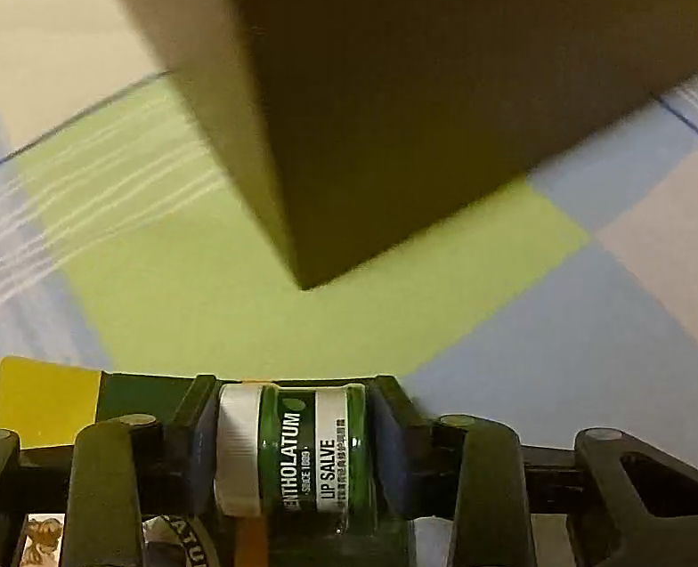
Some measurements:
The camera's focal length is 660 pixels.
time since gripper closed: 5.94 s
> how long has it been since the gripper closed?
It has been 5.94 s since the gripper closed.
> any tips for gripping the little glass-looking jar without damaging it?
grip gently, avoid squeezing hard
> whats closer to the camera the point at (342, 468) or the point at (58, 156)
the point at (342, 468)
> If you stretched a string from the point at (84, 338) straight to the green lip salve jar at (307, 458), how long would it be? Measure in centimetres. Roughly is fine.
approx. 11 cm
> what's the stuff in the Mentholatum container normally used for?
moisturizing dry lips
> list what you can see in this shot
gripper, small green jar, brown box-like object, patterned cloth, colorful packaging
